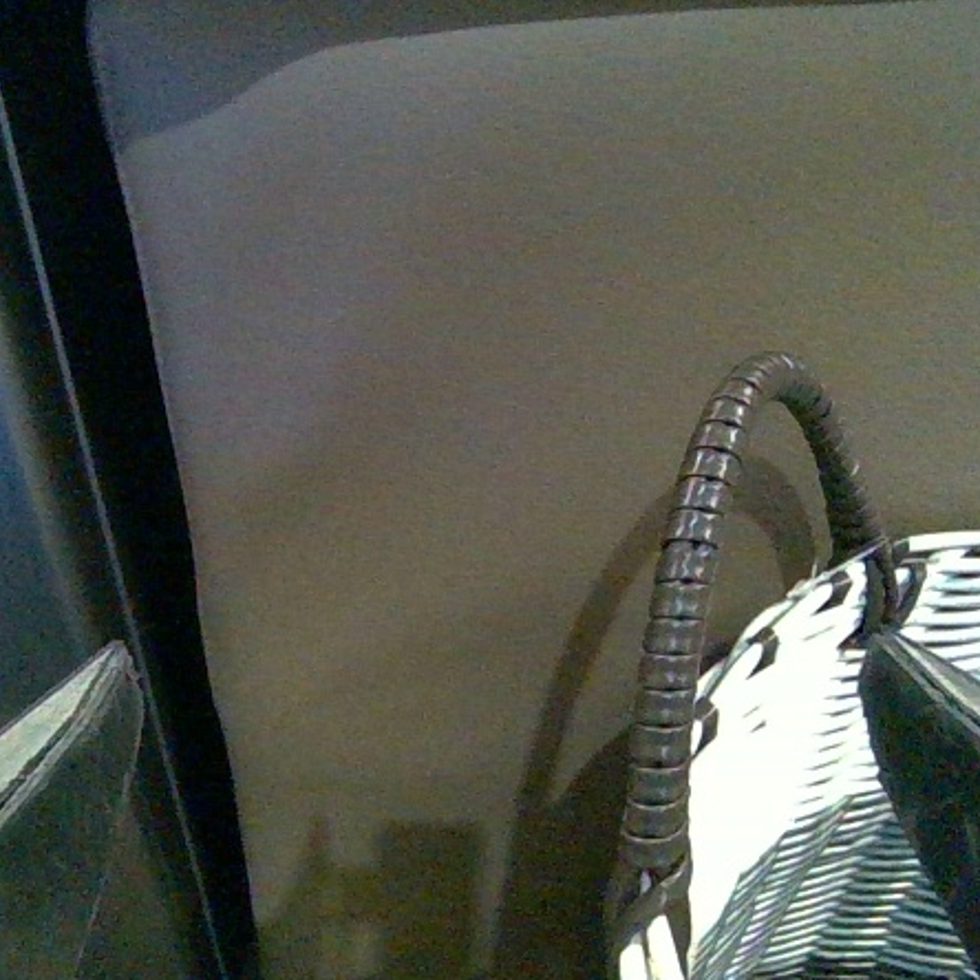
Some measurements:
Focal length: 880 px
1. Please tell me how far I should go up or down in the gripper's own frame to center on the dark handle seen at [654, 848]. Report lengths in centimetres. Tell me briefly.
It's 8 centimetres down in the gripper's frame.
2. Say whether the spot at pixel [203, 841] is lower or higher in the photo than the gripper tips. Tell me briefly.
In the photo, the spot at pixel [203, 841] appears lower than the gripper tips.
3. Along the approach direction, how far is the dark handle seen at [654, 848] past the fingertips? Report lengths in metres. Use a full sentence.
The remaining forward travel before the fingers are even with the dark handle seen at [654, 848] is 0.04 metres.
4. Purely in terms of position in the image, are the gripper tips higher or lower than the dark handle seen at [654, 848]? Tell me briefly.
In the image, the gripper tips appear higher than the dark handle seen at [654, 848].
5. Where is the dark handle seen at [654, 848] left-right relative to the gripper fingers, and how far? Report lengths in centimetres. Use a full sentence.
Measured left/right from the fingertips, the dark handle seen at [654, 848] sits 4 centimetres right.
